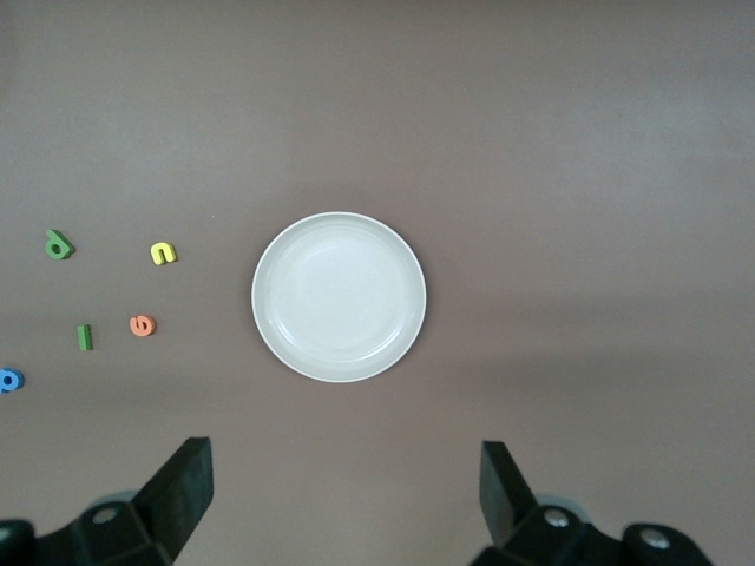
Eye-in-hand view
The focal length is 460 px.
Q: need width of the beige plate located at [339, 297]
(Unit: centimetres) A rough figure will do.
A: 20 centimetres.
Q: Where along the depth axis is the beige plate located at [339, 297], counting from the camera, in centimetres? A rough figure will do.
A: 54 centimetres.
